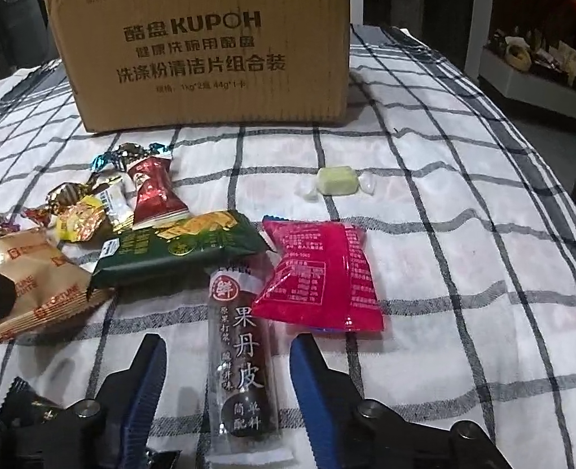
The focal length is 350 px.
From this vantage point, how far off is the pale green candy at [335, 181]? (Unit: millimetres) Answer in a sentence.
The pale green candy at [335, 181] sits about 213 mm away.
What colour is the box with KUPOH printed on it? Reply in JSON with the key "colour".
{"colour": "brown"}
Which has the larger distance to the camera, the red packet at [155, 189] or the pink packet at [322, 277]? Answer in a sentence.
The red packet is further away.
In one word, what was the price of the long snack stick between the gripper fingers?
Unknown
What distance is the dark fruit-leather stick at [243, 363] from the camera at? (Unit: millimetres) Answer in a sentence.
That's 127 mm.
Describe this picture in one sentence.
Several wrapped snacks and sweets lie on a white cloth with dark lines, with a cardboard box behind them and black gripper fingers at the bottom.
Camera distance of the green packet at [178, 249]? (Unit: millimetres) Answer in a sentence.
That's 155 mm.
